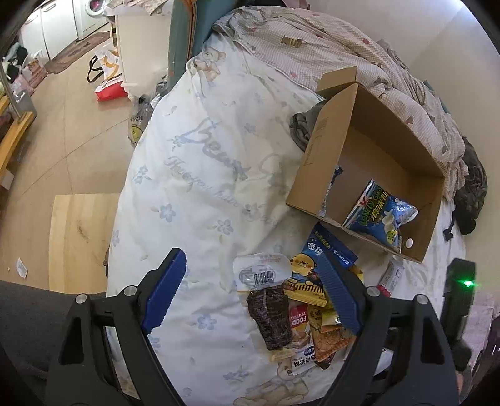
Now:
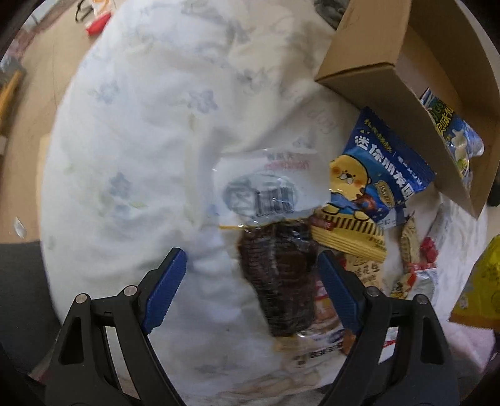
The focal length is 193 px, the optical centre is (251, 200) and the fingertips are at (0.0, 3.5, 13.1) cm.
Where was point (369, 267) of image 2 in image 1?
[313, 313]
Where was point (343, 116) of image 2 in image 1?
[303, 225]
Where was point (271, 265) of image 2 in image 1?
[264, 308]
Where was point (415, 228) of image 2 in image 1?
[361, 282]
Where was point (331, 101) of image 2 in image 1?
[295, 217]
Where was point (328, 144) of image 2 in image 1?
[293, 243]
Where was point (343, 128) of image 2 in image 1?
[302, 232]
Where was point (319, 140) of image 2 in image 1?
[288, 242]
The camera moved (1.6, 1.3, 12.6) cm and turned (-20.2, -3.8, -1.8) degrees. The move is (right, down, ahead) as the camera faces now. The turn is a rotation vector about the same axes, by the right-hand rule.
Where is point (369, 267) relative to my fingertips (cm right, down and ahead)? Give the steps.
In image 1: (313, 313)
Lens distortion: too large to triangulate
Depth ≈ 14.3 cm
Right of the camera ≈ 10.7 cm
Down from the camera ≈ 6.1 cm
From the fingertips = (right, down, depth) − fingertips = (10.7, 6.1, 14.3) − (0.0, 3.5, 13.1) = (10.7, 2.6, 1.2) cm
If I closed now, would that point be between the fingertips? no
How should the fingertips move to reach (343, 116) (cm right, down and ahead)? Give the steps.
In image 1: (303, 225)
Lens distortion: too large to triangulate
Depth ≈ 14.1 cm
Right of the camera ≈ 8.0 cm
Down from the camera ≈ -7.2 cm
From the fingertips = (right, down, depth) − fingertips = (8.0, -7.2, 14.1) − (0.0, 3.5, 13.1) = (8.0, -10.7, 1.0) cm
If I closed now, would that point be between the fingertips? no
